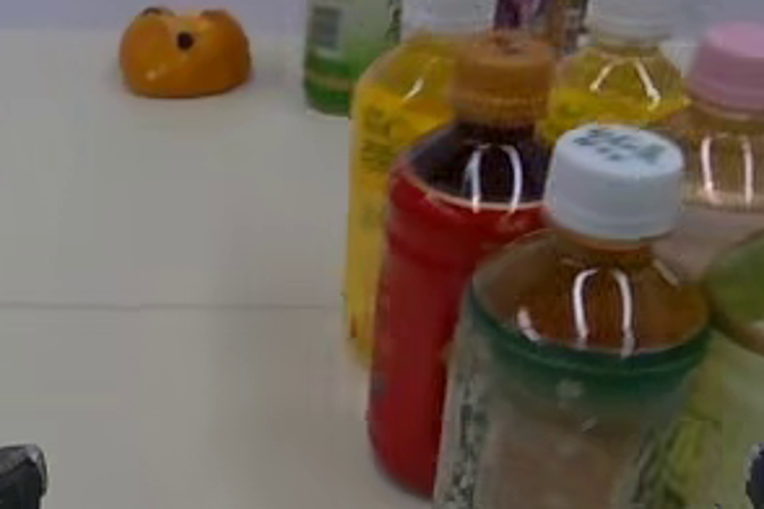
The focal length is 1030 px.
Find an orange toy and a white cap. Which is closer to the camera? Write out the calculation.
Orange toy: pixel (178, 53), depth ≈ 65.0 cm
White cap: pixel (614, 177), depth ≈ 22.3 cm
Compare the depths: 22.3 < 65.0
Closer: white cap
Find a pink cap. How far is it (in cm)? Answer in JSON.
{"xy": [749, 66], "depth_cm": 28.7}
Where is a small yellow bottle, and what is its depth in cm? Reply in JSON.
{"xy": [401, 105], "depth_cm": 35.1}
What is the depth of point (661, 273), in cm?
24.3
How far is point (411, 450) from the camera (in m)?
0.347
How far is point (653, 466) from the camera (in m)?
0.259
